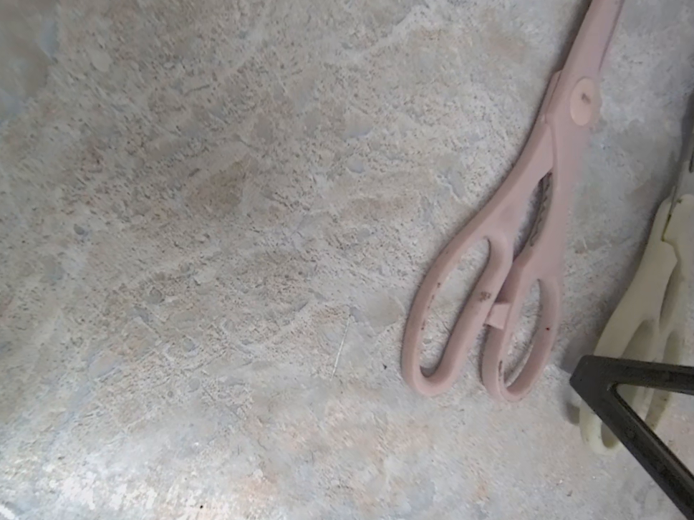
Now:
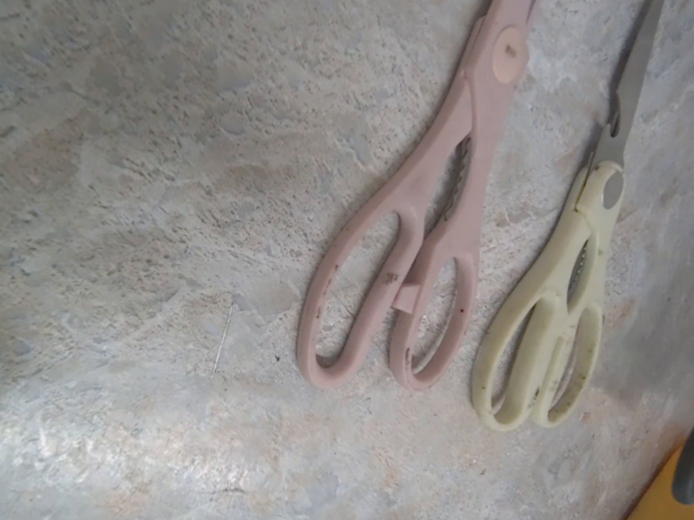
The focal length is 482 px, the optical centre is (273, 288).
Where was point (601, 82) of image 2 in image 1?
[667, 122]
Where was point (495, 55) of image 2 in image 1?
[572, 102]
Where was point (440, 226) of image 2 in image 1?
[527, 251]
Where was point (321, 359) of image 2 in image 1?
[422, 369]
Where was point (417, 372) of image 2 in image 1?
[508, 386]
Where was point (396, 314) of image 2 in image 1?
[488, 330]
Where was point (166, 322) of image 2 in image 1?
[297, 329]
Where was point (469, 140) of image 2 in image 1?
[550, 175]
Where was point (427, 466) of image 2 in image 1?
[516, 482]
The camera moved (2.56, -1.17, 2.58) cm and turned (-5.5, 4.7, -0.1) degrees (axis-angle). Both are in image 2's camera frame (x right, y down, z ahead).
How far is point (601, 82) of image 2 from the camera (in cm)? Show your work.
Match in image 1: (667, 122)
Lens distortion: small, but non-square pixels can throw off triangulation
Estimated depth ~ 20.4 cm
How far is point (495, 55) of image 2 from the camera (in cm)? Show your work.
Match in image 1: (572, 102)
Lens distortion: small, but non-square pixels can throw off triangulation
Estimated depth ~ 16.1 cm
